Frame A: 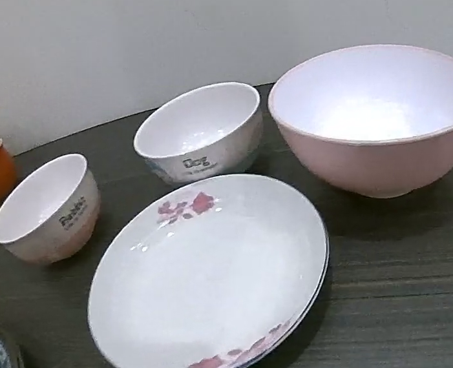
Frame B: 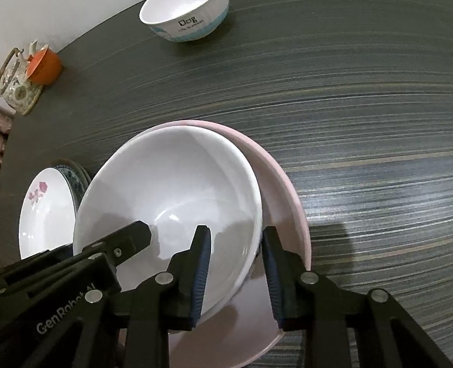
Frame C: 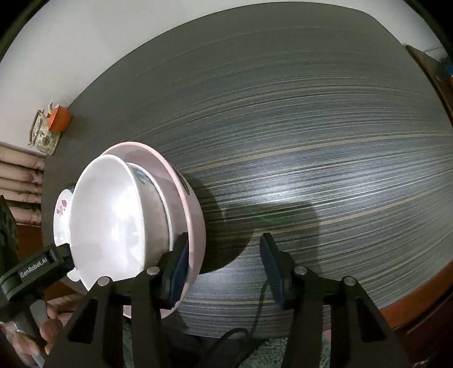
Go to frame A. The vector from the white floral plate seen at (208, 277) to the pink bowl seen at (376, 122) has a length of 7 inches.
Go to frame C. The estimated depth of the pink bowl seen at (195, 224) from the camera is 4 inches.
